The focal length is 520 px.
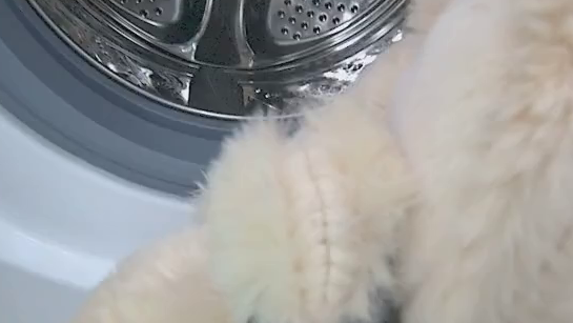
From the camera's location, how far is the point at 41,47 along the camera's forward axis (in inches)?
12.69

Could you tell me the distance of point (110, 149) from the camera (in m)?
0.31

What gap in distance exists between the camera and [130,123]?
336mm

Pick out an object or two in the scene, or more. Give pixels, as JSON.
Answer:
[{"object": "plush toy", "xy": [548, 199]}]

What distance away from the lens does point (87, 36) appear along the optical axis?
0.37 meters

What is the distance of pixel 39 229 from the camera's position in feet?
1.09

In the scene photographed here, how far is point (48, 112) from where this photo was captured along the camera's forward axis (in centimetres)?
29.2

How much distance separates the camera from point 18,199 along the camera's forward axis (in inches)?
12.65

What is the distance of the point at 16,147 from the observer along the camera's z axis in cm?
30.3
